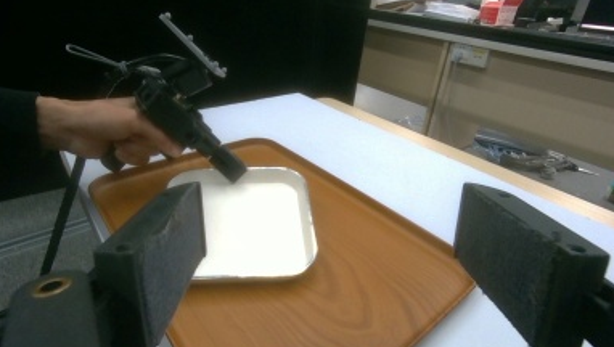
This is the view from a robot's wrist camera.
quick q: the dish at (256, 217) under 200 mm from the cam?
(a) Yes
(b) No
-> b
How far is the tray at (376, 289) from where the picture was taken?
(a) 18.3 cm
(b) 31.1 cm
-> b
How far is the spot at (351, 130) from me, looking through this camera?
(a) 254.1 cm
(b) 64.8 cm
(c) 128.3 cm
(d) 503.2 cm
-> b
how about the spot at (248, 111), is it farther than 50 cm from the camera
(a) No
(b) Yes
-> b
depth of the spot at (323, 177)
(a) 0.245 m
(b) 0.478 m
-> b
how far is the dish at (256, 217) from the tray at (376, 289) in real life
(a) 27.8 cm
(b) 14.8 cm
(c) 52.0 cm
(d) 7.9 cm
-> b
